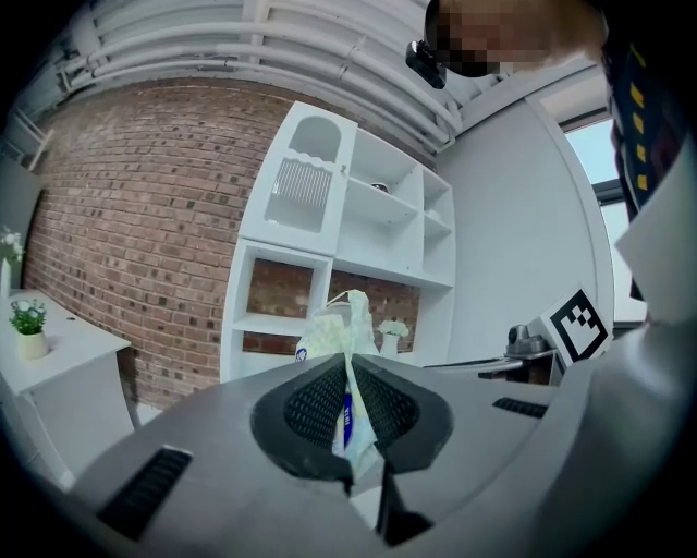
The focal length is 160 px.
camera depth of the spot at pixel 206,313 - 23 inches.
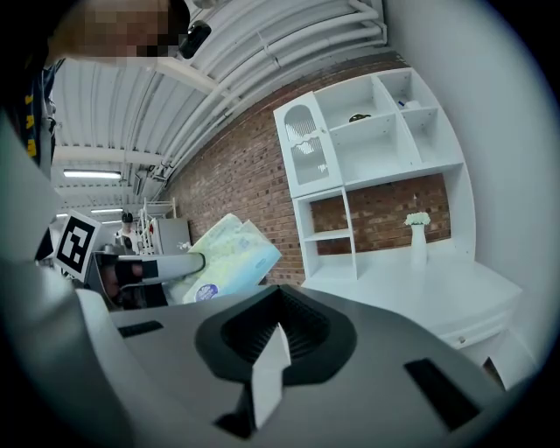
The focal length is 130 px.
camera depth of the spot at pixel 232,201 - 58 inches.
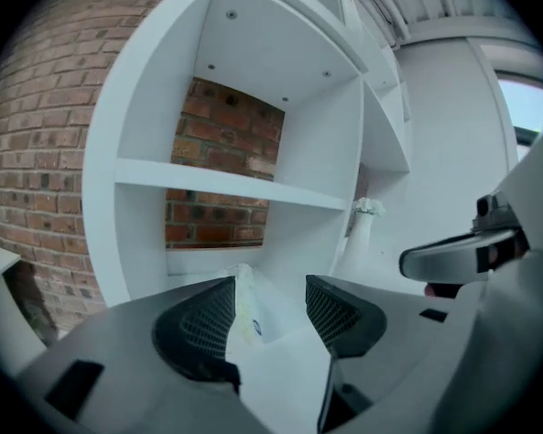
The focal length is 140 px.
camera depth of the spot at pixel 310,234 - 10 inches.
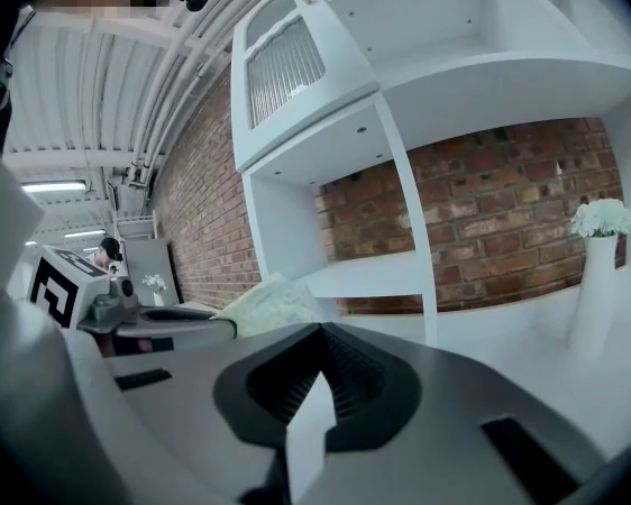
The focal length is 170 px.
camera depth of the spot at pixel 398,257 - 14 inches.
